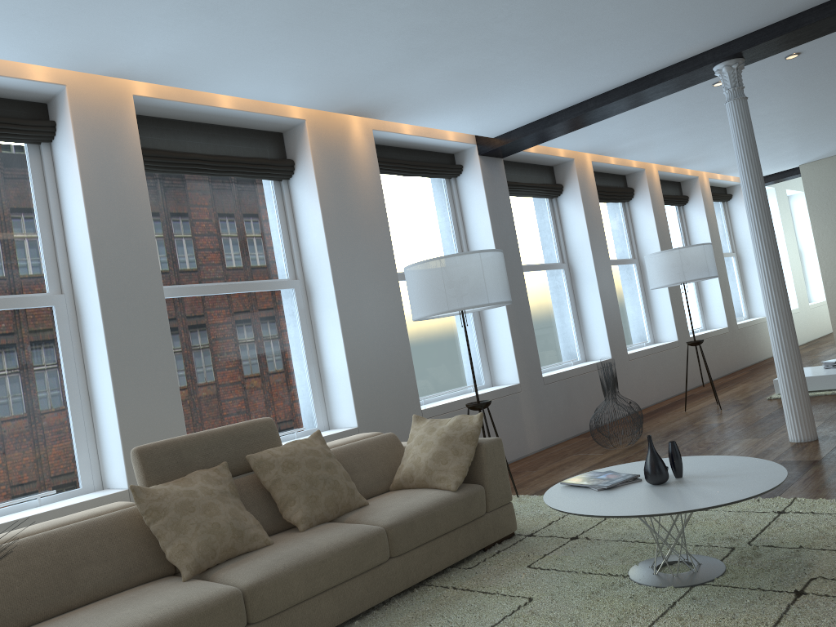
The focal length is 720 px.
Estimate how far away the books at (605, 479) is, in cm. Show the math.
Edge pixels: (569, 485), (638, 474)
Physical size: about 32.5 cm
Size in pixels = sqrt((638 - 569)^2 + (485 - 474)^2) = 70 px
Distance from the camera = focal length * physical size / size in pixels = 720 * 32.5 / 70 = 334.3 cm
